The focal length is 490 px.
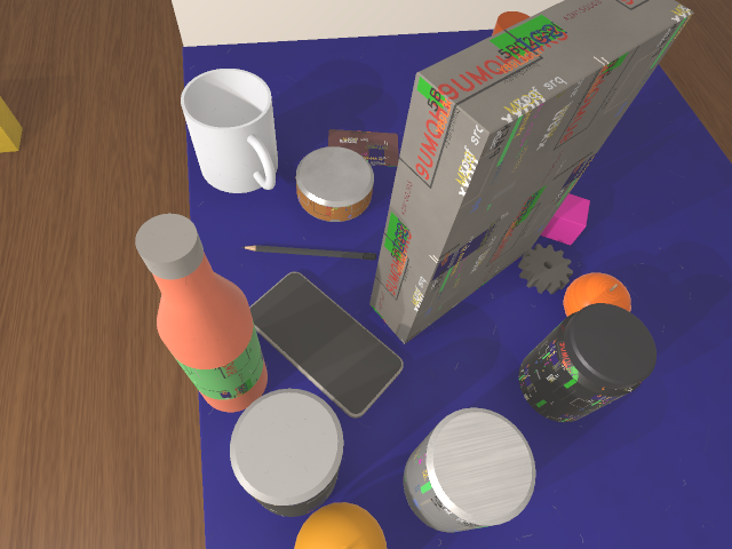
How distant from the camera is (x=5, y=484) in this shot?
1.216 meters

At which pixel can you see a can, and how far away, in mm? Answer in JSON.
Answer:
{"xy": [470, 472], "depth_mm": 321}

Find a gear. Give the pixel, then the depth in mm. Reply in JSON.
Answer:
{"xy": [544, 269], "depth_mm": 518}

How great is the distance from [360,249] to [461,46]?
0.386 m

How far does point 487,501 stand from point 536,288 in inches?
10.55

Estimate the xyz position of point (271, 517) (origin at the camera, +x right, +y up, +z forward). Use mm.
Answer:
(-76, -195, 397)

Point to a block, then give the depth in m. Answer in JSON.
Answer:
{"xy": [569, 220], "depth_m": 0.525}

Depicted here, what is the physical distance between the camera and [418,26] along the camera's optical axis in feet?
2.698

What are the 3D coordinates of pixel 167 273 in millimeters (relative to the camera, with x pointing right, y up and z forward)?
(-101, 0, 252)

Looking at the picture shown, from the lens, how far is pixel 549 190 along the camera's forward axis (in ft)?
1.329

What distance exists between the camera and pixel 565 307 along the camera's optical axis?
1.608ft

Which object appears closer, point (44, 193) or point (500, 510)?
point (500, 510)

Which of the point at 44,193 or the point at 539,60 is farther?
the point at 44,193

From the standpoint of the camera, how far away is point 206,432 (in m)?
0.425

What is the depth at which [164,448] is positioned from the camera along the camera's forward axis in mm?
1286

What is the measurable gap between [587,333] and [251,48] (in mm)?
568

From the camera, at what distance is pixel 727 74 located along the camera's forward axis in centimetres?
227.9

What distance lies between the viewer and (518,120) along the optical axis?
9.93 inches

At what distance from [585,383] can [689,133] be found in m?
0.480

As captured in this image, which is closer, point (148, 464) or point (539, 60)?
point (539, 60)
